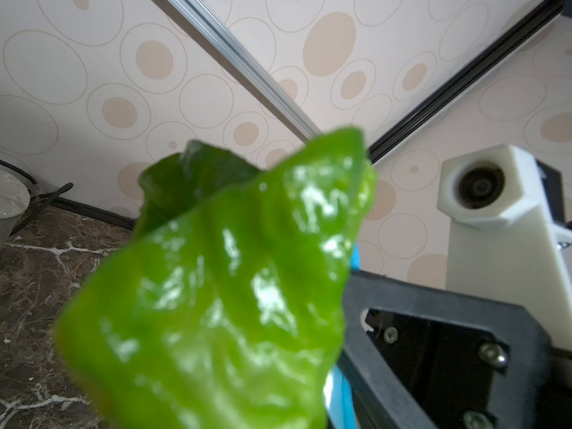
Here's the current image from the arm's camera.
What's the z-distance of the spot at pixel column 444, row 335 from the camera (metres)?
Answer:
That's 0.11 m.
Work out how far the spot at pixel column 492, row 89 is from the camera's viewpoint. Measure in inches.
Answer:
Roughly 26 in.
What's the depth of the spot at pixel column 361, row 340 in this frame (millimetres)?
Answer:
Maybe 86 mm.
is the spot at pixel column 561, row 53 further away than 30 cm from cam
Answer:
yep
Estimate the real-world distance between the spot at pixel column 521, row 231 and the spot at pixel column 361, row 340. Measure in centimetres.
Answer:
About 10 cm.
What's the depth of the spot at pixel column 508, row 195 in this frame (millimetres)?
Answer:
134 mm or so.
